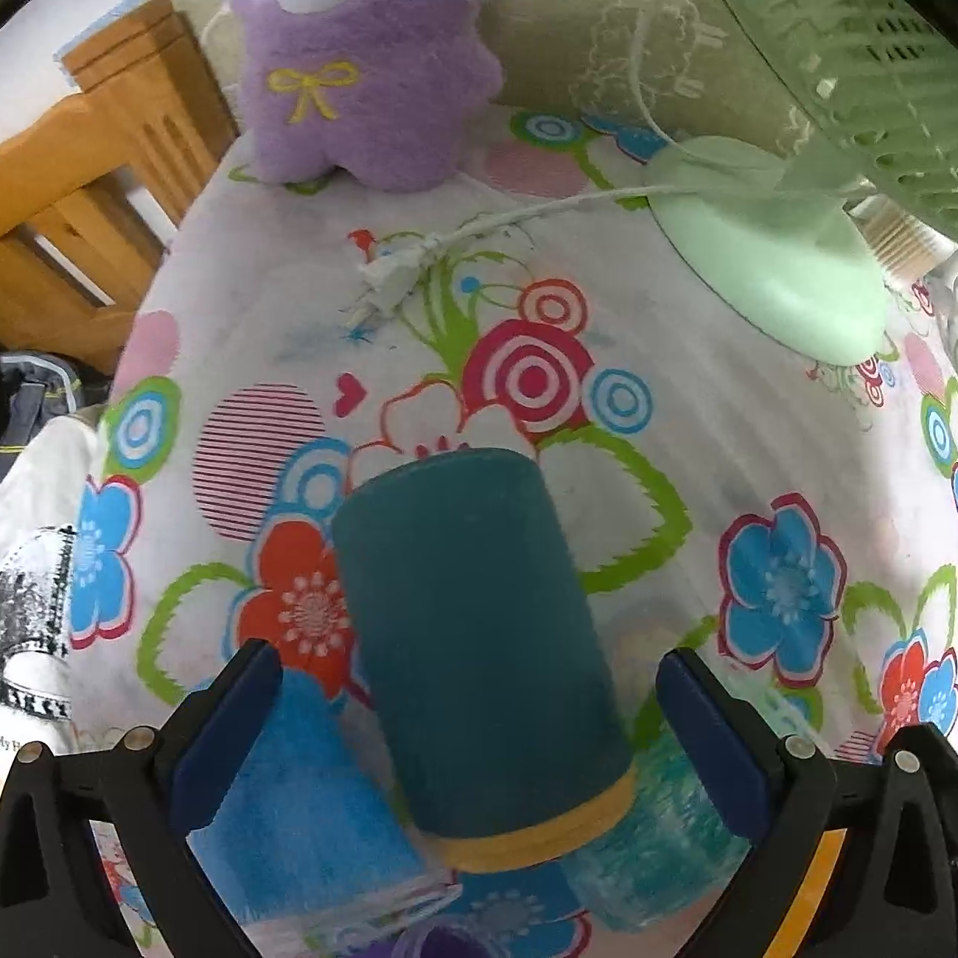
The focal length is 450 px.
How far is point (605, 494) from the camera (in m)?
0.162
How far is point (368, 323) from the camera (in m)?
0.174
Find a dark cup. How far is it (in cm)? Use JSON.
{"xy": [474, 649], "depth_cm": 10.2}
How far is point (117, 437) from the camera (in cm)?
16.7
